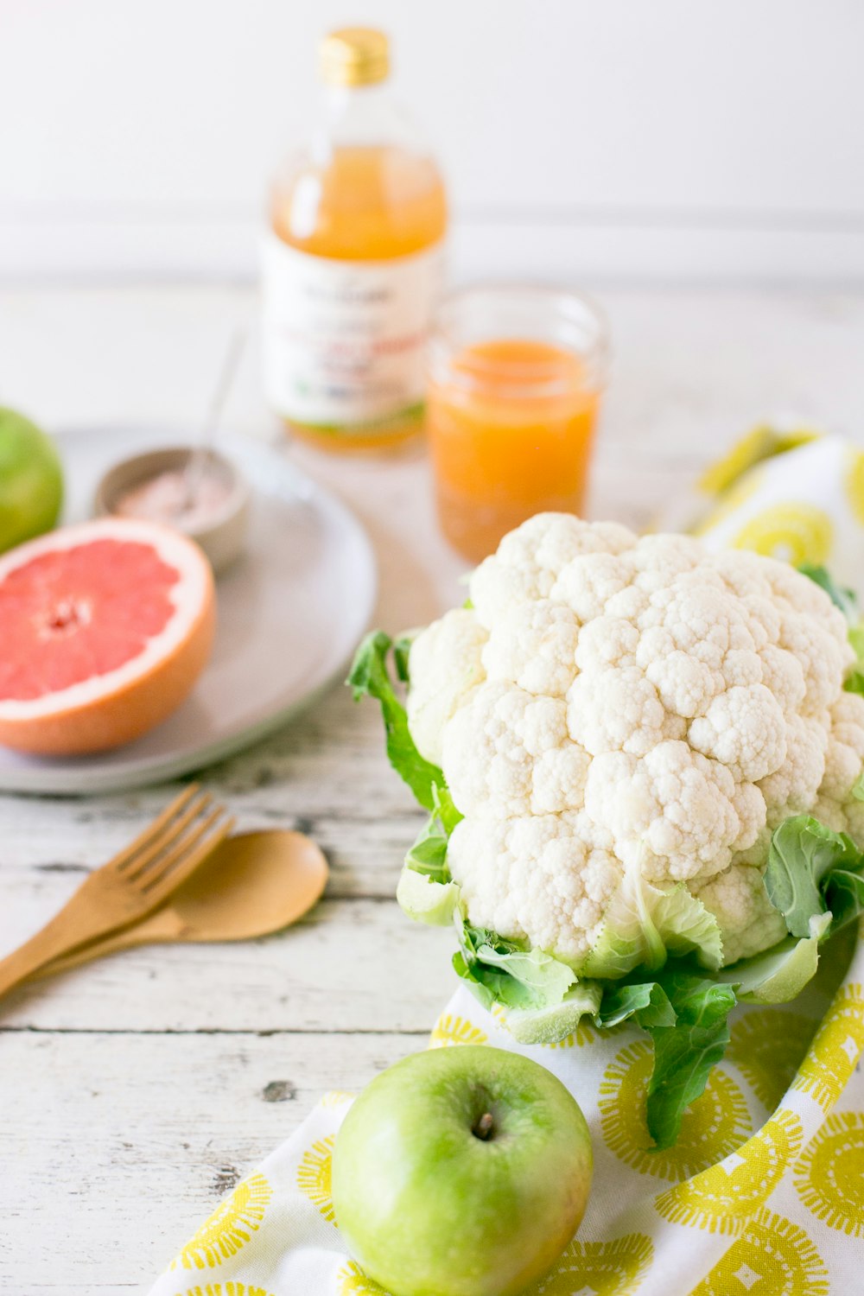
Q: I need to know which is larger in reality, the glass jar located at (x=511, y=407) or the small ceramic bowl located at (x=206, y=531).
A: The glass jar.
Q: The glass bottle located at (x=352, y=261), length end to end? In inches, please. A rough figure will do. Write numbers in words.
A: Eight inches.
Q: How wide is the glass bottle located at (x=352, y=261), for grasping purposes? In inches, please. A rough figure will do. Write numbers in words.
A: Three inches.
